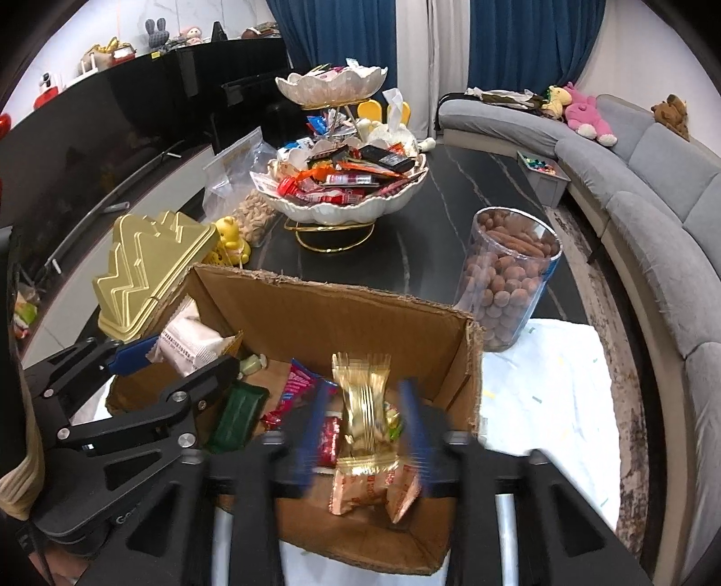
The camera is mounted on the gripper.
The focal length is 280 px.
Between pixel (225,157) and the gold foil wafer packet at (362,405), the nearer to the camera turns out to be the gold foil wafer packet at (362,405).
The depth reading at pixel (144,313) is 0.247 meters.
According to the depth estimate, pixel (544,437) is 0.234 meters from the camera.
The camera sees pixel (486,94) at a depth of 1.286 meters.
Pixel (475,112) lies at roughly 1.266 meters from the camera.
